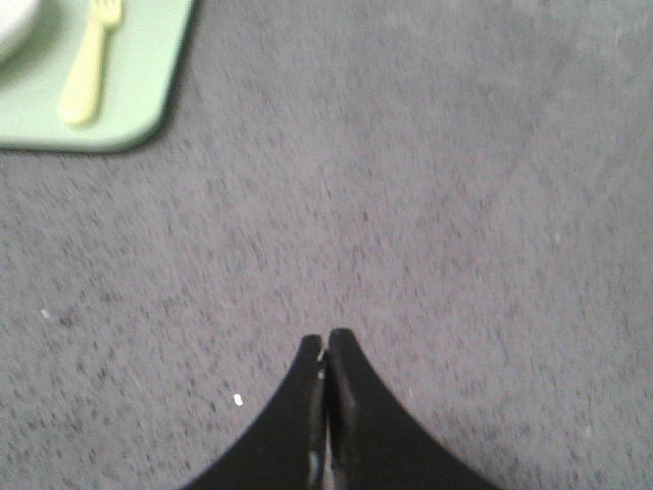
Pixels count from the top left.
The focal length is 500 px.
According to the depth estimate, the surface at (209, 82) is 36.7 centimeters from the camera.
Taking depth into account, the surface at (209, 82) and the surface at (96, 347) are 20.9 centimeters apart.
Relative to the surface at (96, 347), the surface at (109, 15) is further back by 16.7 centimeters.
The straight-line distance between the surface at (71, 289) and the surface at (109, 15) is 25.5 centimeters.
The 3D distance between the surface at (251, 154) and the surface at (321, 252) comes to 8.9 centimeters.
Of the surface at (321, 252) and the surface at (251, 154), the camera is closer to the surface at (321, 252).
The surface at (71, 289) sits 25.7 centimeters from the camera.
